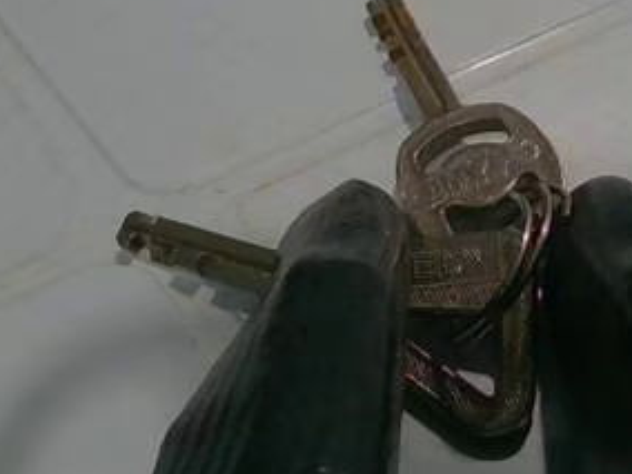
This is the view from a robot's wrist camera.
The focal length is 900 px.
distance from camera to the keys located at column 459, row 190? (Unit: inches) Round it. 4in
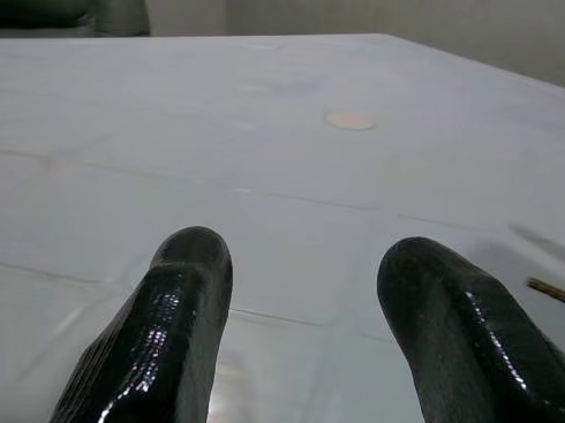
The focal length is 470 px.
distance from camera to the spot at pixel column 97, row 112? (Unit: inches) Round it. 16in
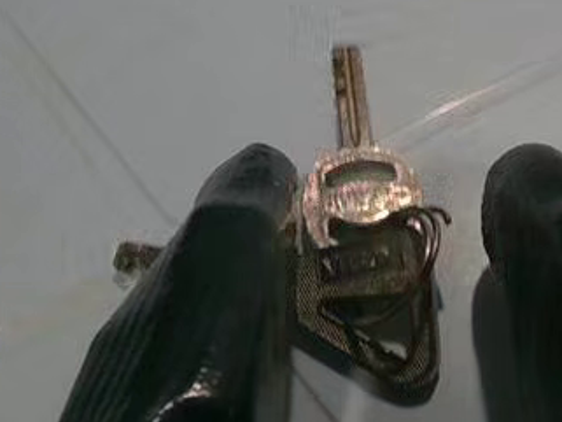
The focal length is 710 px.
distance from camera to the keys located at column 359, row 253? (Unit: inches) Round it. 4in
